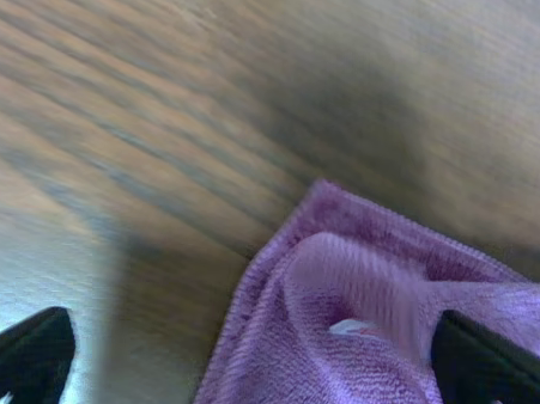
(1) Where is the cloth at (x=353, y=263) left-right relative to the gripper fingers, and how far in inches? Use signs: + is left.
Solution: -1.6
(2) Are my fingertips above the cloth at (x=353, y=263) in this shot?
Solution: no
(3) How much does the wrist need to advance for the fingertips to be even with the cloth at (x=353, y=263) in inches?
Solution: 1.9
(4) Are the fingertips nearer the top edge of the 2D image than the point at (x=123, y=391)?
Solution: yes
